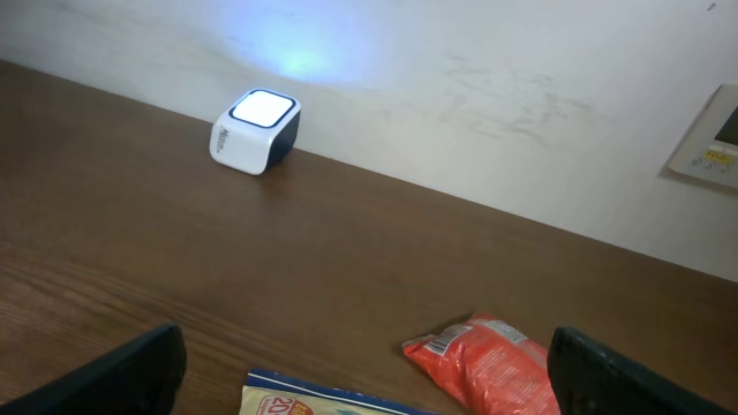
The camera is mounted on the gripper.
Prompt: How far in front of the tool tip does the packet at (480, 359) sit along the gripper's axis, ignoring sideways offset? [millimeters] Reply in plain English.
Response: Along the tool axis, the packet at (480, 359) sits beyond the tool tip by 136 millimeters.

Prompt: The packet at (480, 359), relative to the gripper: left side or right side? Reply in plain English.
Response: With the gripper as reference, the packet at (480, 359) sits to the right.

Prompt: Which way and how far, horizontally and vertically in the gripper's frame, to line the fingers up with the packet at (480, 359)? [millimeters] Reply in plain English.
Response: Aligning the claw with the packet at (480, 359) in the gripper frame takes 85 millimeters right and 150 millimeters down.

